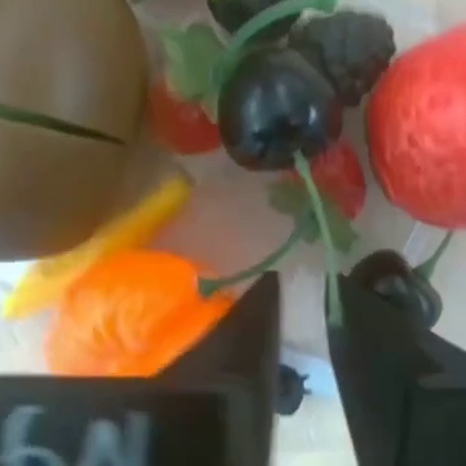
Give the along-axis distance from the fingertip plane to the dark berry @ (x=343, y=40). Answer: 0.6 inches.
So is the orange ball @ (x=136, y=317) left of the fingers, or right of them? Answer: Left.
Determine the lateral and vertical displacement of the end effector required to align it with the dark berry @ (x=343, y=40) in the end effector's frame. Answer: Right by 0.4 inches, up by 2.5 inches.
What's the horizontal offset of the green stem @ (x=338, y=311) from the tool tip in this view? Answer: Right by 0.3 inches.
